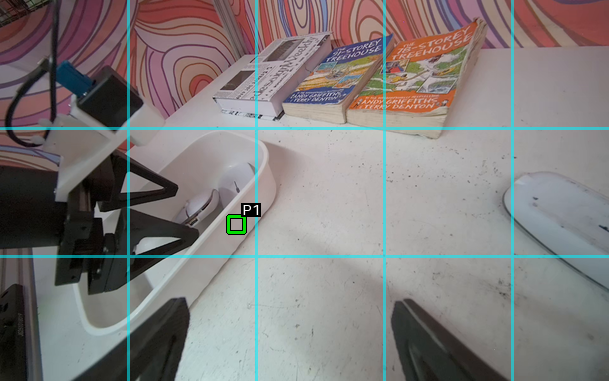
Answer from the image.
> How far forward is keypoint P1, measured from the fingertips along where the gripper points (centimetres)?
14.2 cm
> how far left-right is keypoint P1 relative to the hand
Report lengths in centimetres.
6.8 cm to the left
